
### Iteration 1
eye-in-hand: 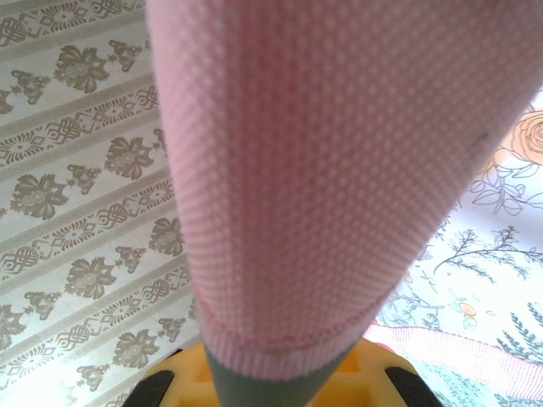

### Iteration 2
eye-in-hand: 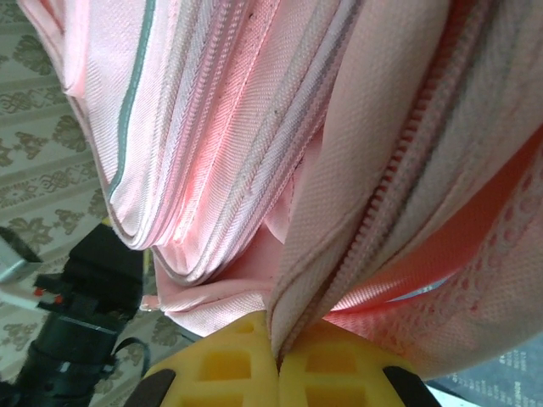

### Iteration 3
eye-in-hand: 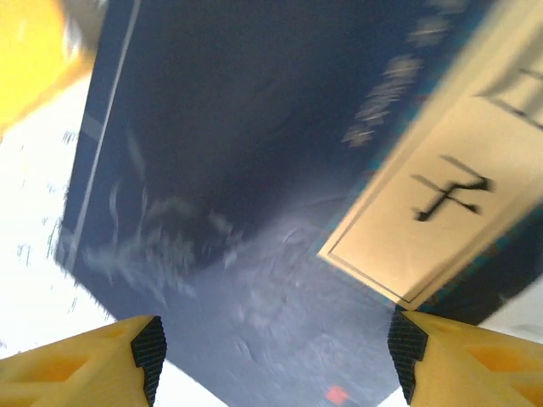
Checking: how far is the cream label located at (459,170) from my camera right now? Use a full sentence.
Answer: The camera is separated from the cream label located at (459,170) by 7.8 cm.
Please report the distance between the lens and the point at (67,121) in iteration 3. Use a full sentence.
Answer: The z-distance from the camera to the point at (67,121) in iteration 3 is 12.3 cm.
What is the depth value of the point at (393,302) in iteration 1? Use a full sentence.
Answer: The camera is separated from the point at (393,302) in iteration 1 by 32.9 cm.
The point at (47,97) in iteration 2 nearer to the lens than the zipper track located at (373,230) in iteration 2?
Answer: no
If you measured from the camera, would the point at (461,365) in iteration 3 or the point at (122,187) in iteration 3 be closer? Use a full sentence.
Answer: Of the point at (461,365) in iteration 3 and the point at (122,187) in iteration 3, the one in front from the camera's view is the point at (461,365) in iteration 3.
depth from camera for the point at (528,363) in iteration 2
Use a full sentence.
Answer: The point at (528,363) in iteration 2 is at a depth of 17.7 cm.
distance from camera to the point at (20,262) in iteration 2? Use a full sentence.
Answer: The camera sees the point at (20,262) in iteration 2 at a depth of 24.7 cm.
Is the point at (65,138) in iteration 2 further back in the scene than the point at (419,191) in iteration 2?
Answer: yes
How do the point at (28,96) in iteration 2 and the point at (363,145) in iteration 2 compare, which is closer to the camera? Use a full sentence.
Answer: Comparing how far the point at (28,96) in iteration 2 and the point at (363,145) in iteration 2 are from the camera, the nearer is the point at (363,145) in iteration 2.
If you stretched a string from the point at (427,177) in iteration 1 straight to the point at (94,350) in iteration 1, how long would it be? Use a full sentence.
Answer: The real-world distance between the point at (427,177) in iteration 1 and the point at (94,350) in iteration 1 is approximately 60.7 cm.
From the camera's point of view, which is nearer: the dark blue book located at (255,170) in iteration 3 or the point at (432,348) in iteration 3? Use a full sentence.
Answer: Of the point at (432,348) in iteration 3 and the dark blue book located at (255,170) in iteration 3, the one nearer the lens is the point at (432,348) in iteration 3.
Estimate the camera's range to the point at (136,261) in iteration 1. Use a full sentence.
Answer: The point at (136,261) in iteration 1 has a depth from the camera of 53.1 cm.
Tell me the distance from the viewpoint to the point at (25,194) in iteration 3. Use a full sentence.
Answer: Looking through the camera, the point at (25,194) in iteration 3 is about 14.6 cm away.
